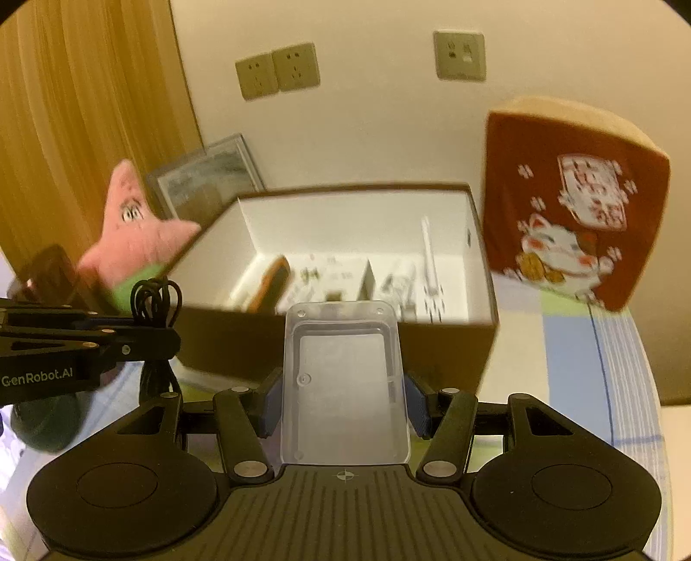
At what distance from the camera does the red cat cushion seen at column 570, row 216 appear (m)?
0.295 m.

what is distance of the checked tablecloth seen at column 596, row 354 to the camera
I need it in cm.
28.4 cm.

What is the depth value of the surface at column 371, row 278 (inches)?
15.7 in.

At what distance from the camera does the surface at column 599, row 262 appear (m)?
0.297 m.

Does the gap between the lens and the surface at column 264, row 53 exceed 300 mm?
Yes.

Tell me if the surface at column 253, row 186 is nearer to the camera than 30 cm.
No.

